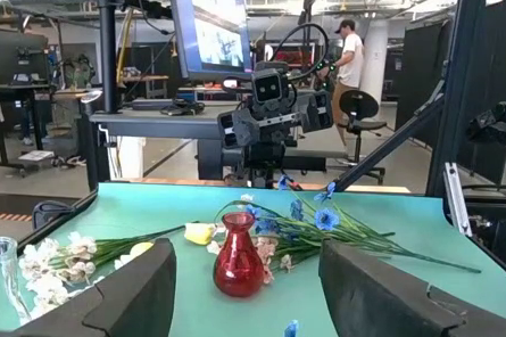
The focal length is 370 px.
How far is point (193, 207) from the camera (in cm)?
76.4
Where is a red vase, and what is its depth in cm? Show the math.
Pixel: (238, 266)
Edges: (239, 212), (239, 296)
Size in the image = 296 - 212 = 84 px
Real size ~ 10.6 cm
Distance from the camera = focal length * real size / size in the image = 370 * 10.6 / 84 = 46.7 cm
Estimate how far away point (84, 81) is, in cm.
489.3
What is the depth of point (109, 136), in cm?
121.1
